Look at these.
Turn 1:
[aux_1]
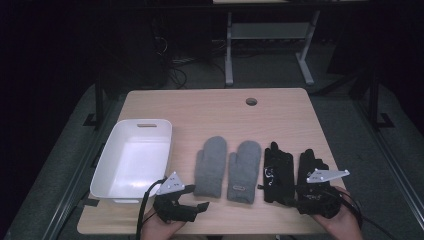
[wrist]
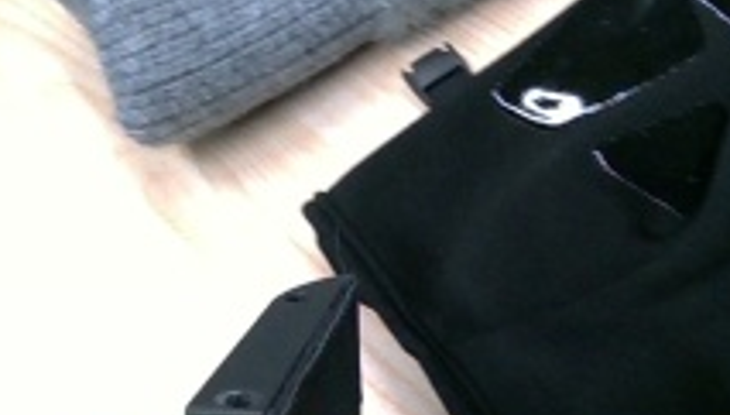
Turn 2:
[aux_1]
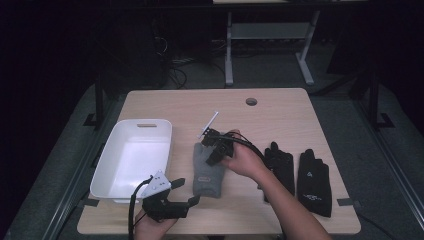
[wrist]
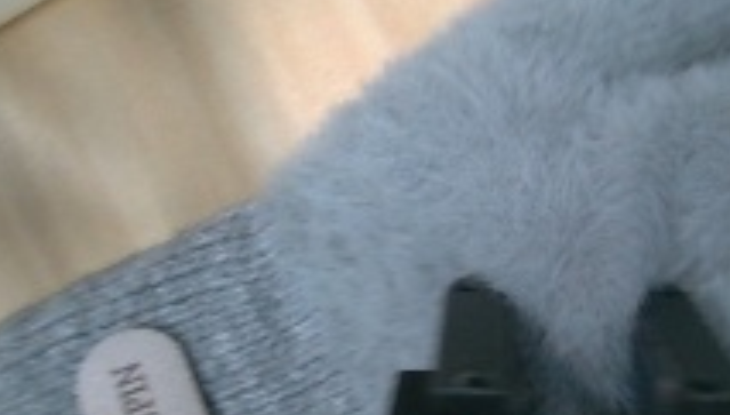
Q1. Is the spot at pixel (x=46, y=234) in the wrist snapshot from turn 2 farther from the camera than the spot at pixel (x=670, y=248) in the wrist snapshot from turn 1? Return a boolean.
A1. True

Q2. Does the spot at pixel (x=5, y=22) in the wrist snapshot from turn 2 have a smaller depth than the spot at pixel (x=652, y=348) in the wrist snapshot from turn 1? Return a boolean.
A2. False

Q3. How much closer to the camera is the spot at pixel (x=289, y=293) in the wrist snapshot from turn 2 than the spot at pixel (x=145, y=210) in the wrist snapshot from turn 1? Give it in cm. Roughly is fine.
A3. 6 cm.

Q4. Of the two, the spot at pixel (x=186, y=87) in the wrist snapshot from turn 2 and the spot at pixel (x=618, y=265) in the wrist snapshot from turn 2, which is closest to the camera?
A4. The spot at pixel (x=618, y=265) in the wrist snapshot from turn 2.

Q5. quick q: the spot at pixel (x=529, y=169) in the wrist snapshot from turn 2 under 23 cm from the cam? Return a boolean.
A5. True

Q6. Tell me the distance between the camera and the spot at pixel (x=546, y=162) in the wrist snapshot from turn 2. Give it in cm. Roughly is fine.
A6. 13 cm.

